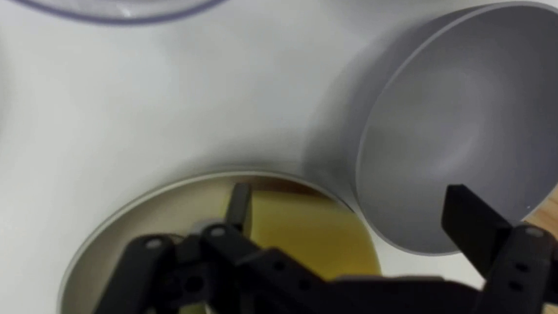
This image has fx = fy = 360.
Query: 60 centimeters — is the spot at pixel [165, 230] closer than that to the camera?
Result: yep
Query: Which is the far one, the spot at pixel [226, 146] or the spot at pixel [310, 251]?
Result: the spot at pixel [226, 146]
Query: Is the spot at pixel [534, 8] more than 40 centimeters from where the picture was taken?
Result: nope
